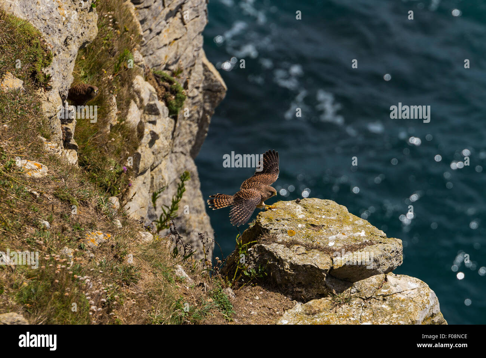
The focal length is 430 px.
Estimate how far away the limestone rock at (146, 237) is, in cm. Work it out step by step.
Edges: (139, 236), (153, 236)
Physical span ≈ 24.1 cm
Apparent span = 153 - 139 = 14 px
Distance = focal length × physical span / apparent span = 430 × 24.1 / 14 = 740.2 cm
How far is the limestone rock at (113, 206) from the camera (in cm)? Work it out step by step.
Edges: (109, 197), (116, 214)
Physical span ≈ 33.6 cm
Apparent span = √((116 - 109)² + (214 - 197)²) = 18 px
Distance = focal length × physical span / apparent span = 430 × 33.6 / 18 = 802.7 cm
